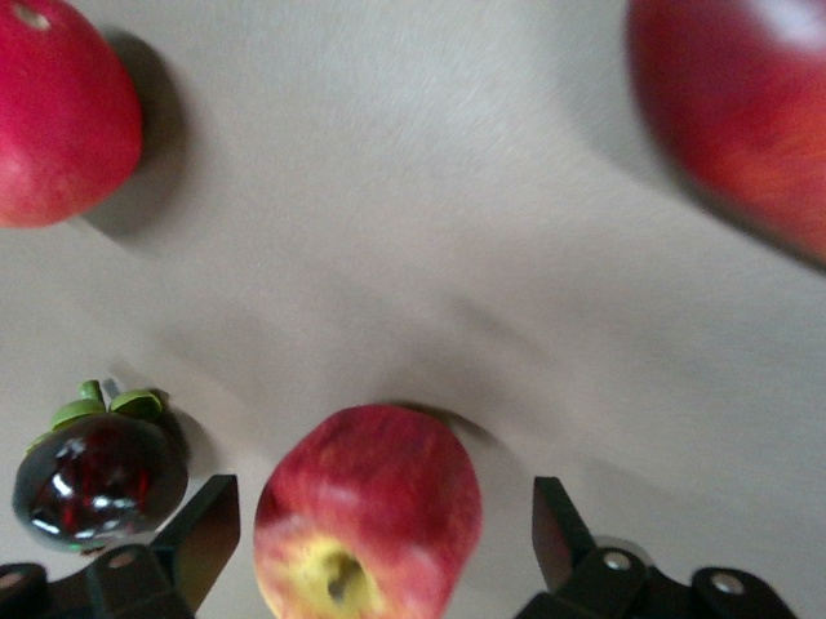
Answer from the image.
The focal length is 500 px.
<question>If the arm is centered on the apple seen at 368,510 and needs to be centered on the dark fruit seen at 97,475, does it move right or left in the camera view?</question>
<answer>left</answer>
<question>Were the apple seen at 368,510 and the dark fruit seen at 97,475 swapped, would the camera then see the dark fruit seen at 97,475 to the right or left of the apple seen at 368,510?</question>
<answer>right</answer>
